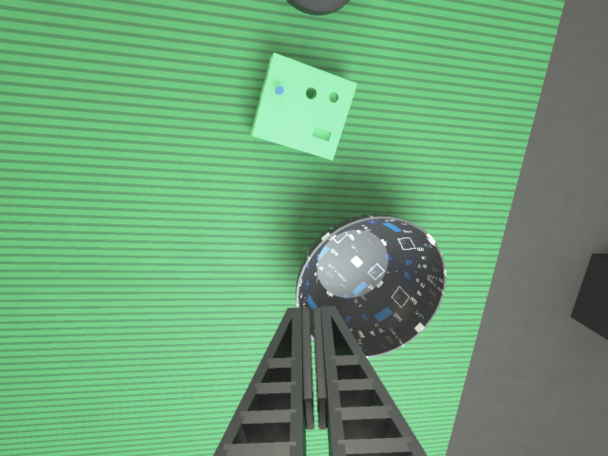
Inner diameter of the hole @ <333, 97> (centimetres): 1.0
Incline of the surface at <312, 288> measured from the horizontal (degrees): 53
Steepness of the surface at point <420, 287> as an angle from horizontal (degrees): 66
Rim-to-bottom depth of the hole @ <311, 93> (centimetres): 1.7
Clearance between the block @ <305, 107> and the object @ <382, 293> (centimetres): 6.1
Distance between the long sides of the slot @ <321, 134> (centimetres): 0.9
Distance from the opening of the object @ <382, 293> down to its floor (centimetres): 6.9
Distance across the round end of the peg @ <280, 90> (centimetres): 0.7
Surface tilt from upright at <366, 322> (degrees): 31
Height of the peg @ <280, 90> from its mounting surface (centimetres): 0.8
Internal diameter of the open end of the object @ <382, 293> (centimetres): 15.7
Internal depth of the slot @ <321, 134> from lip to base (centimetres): 0.4
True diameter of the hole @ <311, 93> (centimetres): 1.1
